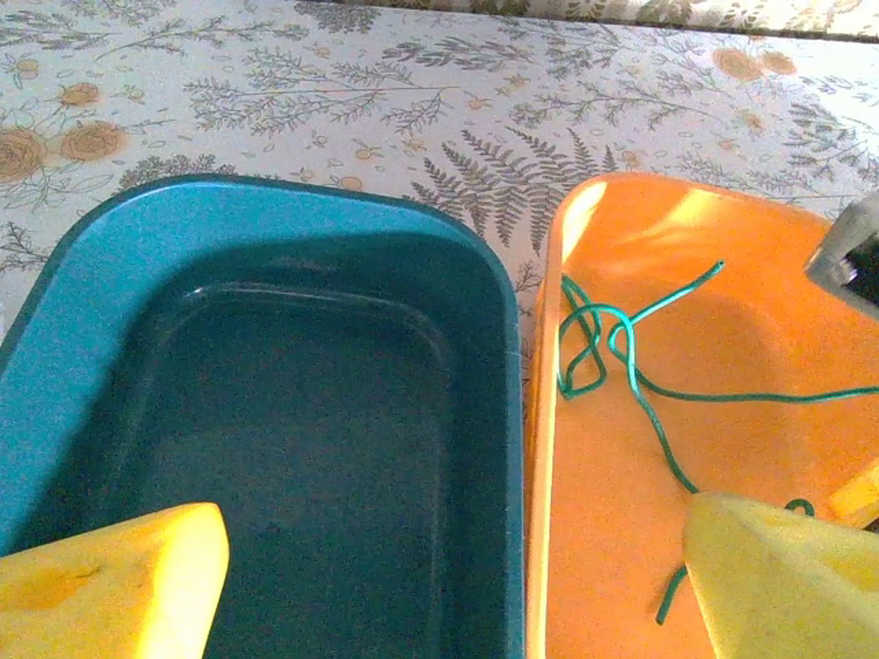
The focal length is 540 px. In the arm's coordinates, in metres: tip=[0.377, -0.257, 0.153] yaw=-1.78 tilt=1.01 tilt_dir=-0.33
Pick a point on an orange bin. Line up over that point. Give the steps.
Orange bin: at (604, 551)
Going straight down, the gripper lands at: (391, 594)
Gap right in the image ≈ 0.088 m
Gap up in the image ≈ 0.017 m
Image right, in the arm's axes = (cos(yaw), sin(yaw)) = (cos(-1.78), sin(-1.78)) = (-0.208, -0.978)
Image up, in the arm's axes = (-sin(yaw), cos(yaw)) = (0.978, -0.208)
Move = gap right · image right + gap up · image up = 0.088 · (-0.208, -0.978) + 0.017 · (0.978, -0.208) = (-0.002, -0.090) m
Goal = tip + move = (0.377, -0.257) + (-0.002, -0.090) = (0.375, -0.347) m
Length of the move = √((-0.002)² + (-0.090)²) = 0.090 m
Lined up before the move (within 0.02 m)? 0.090 ≥ 0.02, so no
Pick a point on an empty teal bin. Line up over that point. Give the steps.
Empty teal bin: at (276, 206)
Going straight down, the gripper lands at: (391, 594)
Gap right in the image ≈ -0.057 m
Gap up in the image ≈ 0.134 m
Image right, in the arm's axes = (cos(yaw), sin(yaw)) = (cos(-1.78), sin(-1.78)) = (-0.208, -0.978)
Image up, in the arm's axes = (-sin(yaw), cos(yaw)) = (0.978, -0.208)
Move = gap right · image right + gap up · image up = -0.057 · (-0.208, -0.978) + 0.134 · (0.978, -0.208) = (0.143, 0.028) m
Goal = tip + move = (0.377, -0.257) + (0.143, 0.028) = (0.520, -0.229) m
Length of the move = √(0.143² + 0.028²) = 0.146 m
Lined up before the move (within 0.02 m)? 0.146 ≥ 0.02, so no
